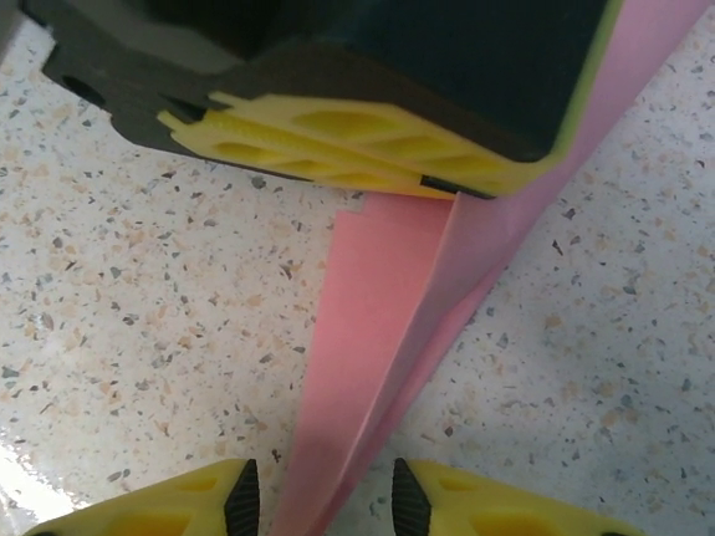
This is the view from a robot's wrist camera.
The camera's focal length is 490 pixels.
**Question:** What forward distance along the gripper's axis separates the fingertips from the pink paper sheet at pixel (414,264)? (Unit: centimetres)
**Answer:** 5 centimetres

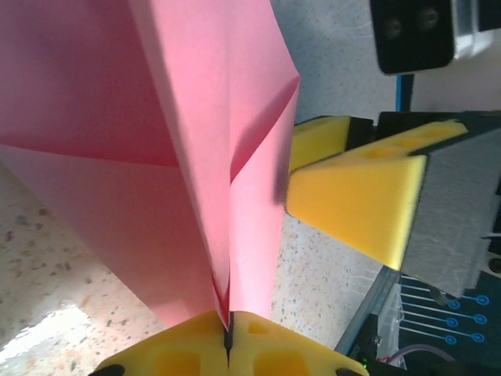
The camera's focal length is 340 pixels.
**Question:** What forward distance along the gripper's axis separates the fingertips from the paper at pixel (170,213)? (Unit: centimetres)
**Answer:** 1 centimetre

